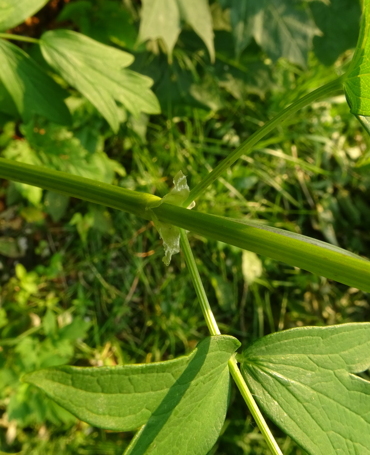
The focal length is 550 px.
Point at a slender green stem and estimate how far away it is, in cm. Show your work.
Location: (261, 133)
Edges: (182, 206), (343, 75)
Span in pixels = √((343 − 182)² + (206 − 75)²) = 208 px
Actual span ≈ 4.6 cm
Distance from the camera = focal length × actual span / span in pixels = 550 × 4.6 / 208 = 12.2 cm
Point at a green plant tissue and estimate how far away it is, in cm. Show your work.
Location: (167, 228)
Edges: (164, 262), (180, 171)
Span in pixels = √((180 − 164)² + (262 − 171)²) = 92 px
Actual span ≈ 2.1 cm
Distance from the camera = focal length × actual span / span in pixels = 550 × 2.1 / 92 = 12.6 cm
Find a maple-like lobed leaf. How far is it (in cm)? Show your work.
Location: (99, 73)
Edges: (43, 33), (158, 113)
Span in pixels = √((158 − 43)² + (113 − 33)²) = 140 px
Actual span ≈ 5.2 cm
Distance from the camera = focal length × actual span / span in pixels = 550 × 5.2 / 140 = 20.4 cm
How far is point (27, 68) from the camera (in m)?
0.20
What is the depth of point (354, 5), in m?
0.27
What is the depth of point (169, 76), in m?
0.29
